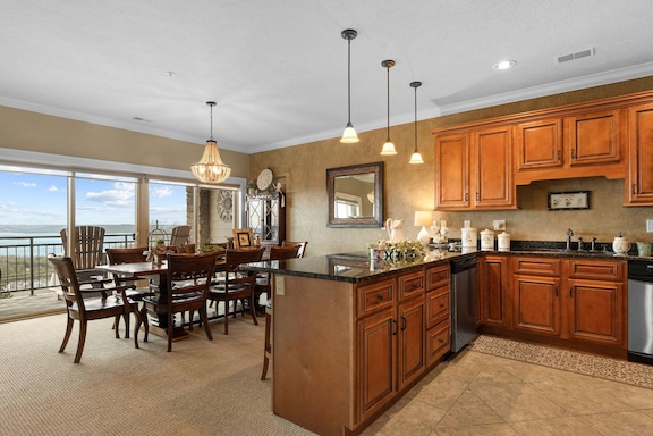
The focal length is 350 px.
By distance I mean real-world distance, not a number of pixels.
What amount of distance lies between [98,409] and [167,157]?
4.55m

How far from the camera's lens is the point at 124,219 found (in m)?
6.02

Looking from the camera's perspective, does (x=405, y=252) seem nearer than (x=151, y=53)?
Yes

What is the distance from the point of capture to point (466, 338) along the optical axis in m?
3.35

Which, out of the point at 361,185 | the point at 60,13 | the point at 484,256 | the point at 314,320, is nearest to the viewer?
the point at 314,320

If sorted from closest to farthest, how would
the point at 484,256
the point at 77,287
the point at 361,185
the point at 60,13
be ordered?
1. the point at 60,13
2. the point at 77,287
3. the point at 484,256
4. the point at 361,185

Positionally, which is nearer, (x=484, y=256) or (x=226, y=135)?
(x=484, y=256)

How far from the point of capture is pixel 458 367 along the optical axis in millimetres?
3006

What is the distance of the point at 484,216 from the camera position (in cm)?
442

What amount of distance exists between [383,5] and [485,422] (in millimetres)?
2905

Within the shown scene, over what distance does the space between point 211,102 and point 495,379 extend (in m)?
4.44

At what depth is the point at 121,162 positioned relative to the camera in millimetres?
5568

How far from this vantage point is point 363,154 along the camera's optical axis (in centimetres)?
563

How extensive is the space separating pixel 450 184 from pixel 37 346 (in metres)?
4.85

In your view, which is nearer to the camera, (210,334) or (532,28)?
(532,28)

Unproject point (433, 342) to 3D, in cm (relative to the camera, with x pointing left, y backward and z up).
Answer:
(-87, -281, -101)

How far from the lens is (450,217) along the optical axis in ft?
15.5

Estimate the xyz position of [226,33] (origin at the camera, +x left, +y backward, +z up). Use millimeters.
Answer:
(826, -2982, 1527)

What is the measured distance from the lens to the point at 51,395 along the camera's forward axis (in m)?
2.60

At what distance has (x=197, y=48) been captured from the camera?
3.24 m

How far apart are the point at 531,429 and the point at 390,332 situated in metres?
1.01

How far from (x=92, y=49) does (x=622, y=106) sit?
495 cm

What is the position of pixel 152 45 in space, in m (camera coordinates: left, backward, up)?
(1.53, -3.20, 1.51)
